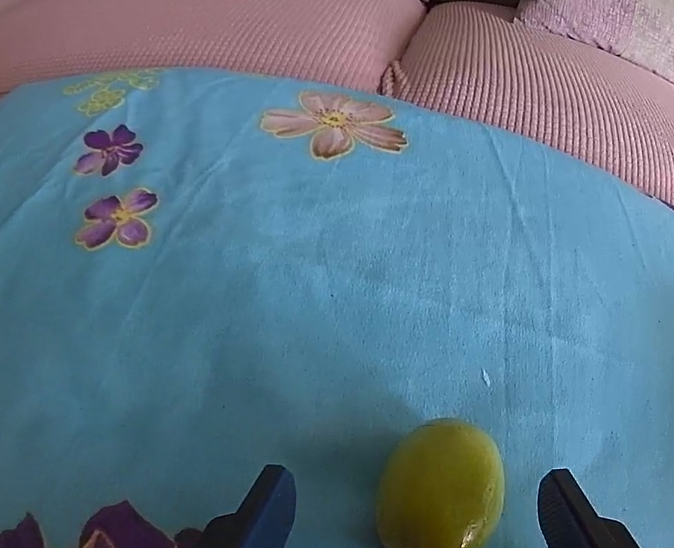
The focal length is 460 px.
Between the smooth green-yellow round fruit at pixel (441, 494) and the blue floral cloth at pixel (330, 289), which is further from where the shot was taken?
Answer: The blue floral cloth is the farther one.
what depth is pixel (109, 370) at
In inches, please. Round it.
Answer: 6 inches.
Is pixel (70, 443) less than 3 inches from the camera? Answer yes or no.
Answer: No.
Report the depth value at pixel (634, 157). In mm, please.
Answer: 341 millimeters, roughly.
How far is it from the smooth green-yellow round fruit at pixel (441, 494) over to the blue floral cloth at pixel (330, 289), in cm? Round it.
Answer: I get 10 centimeters.
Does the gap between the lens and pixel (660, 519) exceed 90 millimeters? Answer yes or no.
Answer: Yes.
